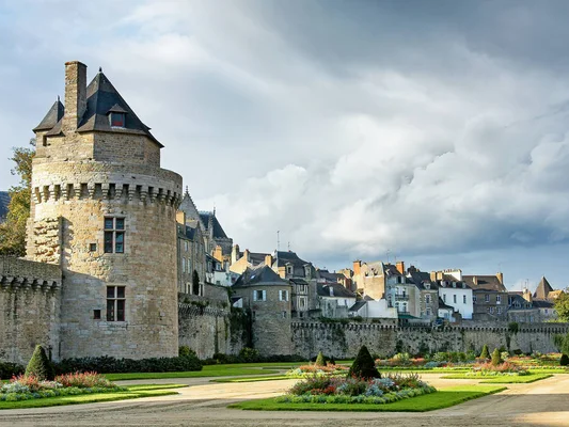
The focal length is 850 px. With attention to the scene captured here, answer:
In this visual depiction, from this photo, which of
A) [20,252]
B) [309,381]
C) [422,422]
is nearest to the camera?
[422,422]

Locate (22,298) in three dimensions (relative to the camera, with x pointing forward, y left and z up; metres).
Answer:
(39.82, 12.22, -3.97)

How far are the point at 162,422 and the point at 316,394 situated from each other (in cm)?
643

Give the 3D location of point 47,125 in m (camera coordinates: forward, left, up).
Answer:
(46.49, 12.93, 4.81)

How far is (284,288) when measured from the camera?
260ft

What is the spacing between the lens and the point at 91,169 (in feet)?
142

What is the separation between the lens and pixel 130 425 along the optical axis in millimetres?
18743

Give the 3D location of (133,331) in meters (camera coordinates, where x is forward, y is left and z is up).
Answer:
(42.97, 7.60, -5.96)

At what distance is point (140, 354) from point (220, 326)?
27849mm

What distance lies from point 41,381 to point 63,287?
47.8 feet

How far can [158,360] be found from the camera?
43.4 meters

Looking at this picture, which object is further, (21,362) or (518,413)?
(21,362)

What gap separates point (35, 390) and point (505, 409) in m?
14.6

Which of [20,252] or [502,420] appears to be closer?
[502,420]

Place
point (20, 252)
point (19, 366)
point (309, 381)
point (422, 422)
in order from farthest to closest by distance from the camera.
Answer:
1. point (20, 252)
2. point (19, 366)
3. point (309, 381)
4. point (422, 422)

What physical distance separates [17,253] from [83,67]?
1793cm

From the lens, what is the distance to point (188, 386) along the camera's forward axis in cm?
3244

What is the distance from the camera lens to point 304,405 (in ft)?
74.6

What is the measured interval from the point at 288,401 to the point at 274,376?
667 inches

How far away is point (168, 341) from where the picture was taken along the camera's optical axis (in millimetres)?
44570

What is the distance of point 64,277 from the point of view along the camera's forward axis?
141 ft

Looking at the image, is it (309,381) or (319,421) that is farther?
(309,381)

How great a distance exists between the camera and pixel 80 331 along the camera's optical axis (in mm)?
42384
